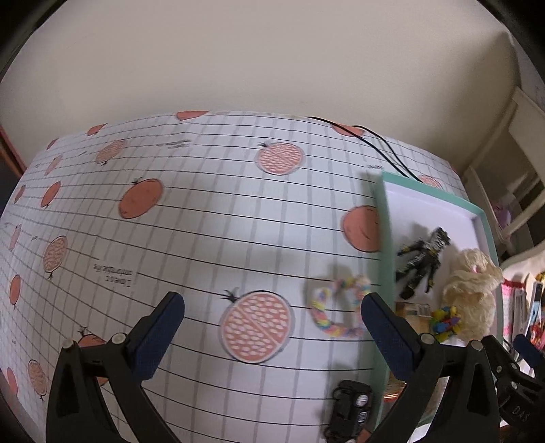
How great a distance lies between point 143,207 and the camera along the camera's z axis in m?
0.230

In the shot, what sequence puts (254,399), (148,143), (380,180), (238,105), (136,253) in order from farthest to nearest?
(238,105) > (148,143) > (380,180) > (136,253) > (254,399)

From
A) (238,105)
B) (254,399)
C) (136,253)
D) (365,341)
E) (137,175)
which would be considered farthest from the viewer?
(238,105)

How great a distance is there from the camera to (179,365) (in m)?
0.151

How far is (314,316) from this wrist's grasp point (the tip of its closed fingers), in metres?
0.068

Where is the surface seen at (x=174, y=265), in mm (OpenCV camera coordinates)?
(-99, 32, 198)

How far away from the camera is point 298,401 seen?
14.1cm

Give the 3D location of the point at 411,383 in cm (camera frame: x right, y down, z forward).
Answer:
(4.5, 4.8, 4.3)

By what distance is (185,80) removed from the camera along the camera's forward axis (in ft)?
1.008

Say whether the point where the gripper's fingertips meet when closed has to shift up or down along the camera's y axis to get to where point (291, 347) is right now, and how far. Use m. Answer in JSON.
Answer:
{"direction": "down", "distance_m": 0.065}

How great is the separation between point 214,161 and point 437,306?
34.2cm

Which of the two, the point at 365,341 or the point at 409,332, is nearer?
the point at 409,332

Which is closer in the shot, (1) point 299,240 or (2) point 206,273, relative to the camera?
(2) point 206,273

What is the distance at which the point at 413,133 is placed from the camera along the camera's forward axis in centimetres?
33.3

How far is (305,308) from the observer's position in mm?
184

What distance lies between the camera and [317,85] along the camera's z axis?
0.303 m

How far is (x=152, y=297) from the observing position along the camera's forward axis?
18.0 centimetres

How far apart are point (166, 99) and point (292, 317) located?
0.471 m

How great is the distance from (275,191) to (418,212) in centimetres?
20.2

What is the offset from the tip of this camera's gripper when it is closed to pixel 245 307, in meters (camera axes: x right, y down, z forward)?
(-0.024, 0.032, 0.052)

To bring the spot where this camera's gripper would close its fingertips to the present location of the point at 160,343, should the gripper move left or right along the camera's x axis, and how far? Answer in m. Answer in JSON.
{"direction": "left", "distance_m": 0.049}

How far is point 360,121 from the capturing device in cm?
35.0

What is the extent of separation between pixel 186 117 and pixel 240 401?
0.427m

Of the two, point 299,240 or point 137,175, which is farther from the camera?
point 137,175

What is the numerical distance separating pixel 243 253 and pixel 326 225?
9.6cm

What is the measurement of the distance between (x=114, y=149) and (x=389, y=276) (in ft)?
1.544

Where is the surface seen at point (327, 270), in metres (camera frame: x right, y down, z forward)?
(0.056, 0.036, 0.203)
